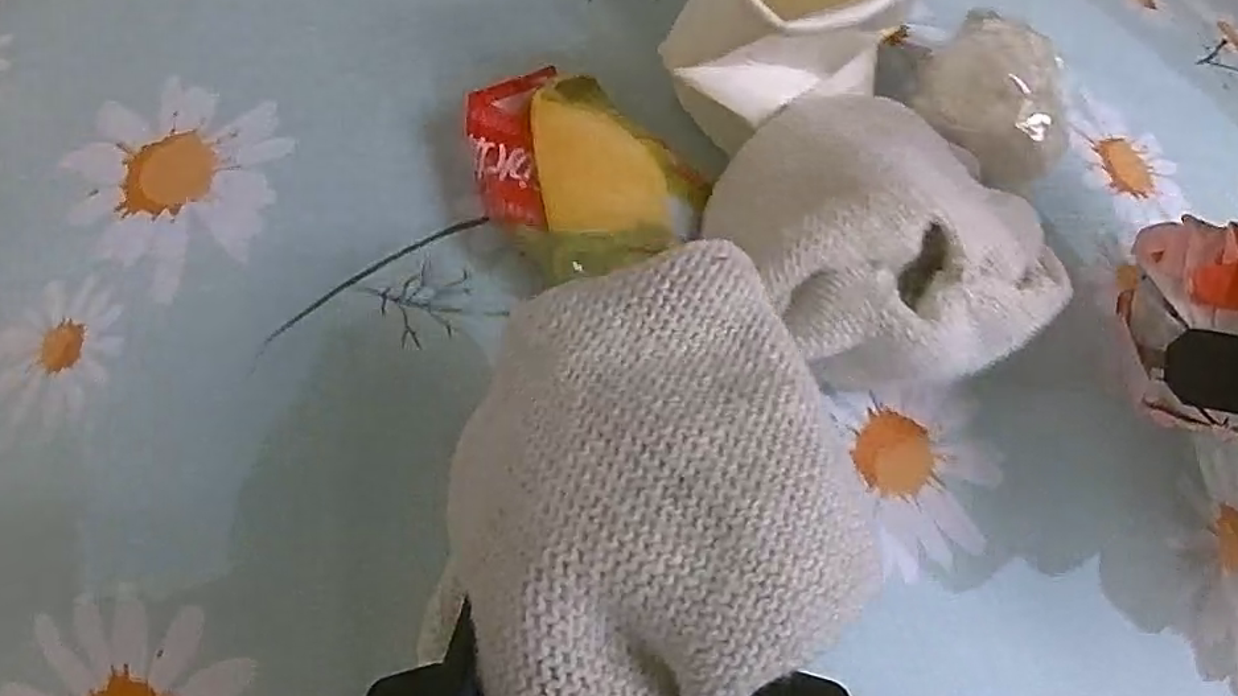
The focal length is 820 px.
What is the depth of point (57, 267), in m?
0.17
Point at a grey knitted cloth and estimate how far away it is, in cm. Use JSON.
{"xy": [658, 506], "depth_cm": 9.8}
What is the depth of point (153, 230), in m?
0.17
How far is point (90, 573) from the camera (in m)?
0.15
